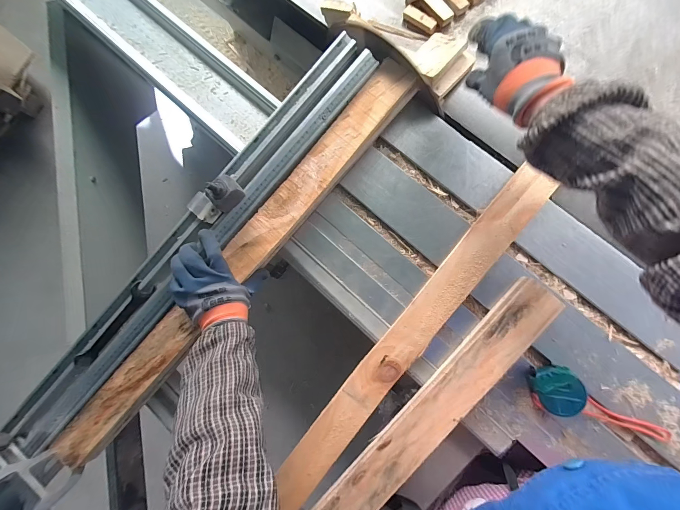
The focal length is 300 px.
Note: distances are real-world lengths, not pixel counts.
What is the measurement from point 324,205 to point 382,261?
141mm

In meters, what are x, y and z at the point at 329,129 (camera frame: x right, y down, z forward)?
(-0.017, -0.203, 0.494)

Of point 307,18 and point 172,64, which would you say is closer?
point 307,18

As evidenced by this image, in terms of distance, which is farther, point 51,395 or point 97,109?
point 97,109

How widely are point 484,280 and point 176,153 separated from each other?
1.61 metres

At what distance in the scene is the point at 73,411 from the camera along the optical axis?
19.54 inches

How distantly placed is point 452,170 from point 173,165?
59.96 inches

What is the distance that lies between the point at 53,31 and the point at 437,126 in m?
1.36

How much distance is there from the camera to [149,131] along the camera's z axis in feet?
4.92

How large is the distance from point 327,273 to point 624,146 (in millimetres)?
393

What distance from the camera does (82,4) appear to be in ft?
2.58

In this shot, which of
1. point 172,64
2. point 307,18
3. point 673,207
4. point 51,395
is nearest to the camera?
point 673,207

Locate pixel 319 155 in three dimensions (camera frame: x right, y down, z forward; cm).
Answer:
(-3.2, -16.0, 49.0)

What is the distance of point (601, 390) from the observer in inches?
17.58

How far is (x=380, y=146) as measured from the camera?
1.744ft

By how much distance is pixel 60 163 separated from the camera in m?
0.94

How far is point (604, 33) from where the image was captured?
1.613 ft

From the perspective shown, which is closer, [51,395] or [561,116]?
[561,116]

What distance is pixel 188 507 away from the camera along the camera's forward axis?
0.27m

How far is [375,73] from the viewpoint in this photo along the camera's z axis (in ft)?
1.61

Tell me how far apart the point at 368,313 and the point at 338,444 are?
0.679 ft

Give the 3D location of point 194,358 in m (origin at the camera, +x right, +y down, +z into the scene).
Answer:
(-0.189, 0.134, 0.395)

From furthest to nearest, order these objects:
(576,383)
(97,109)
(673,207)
(97,109)
(576,383)
(673,207)
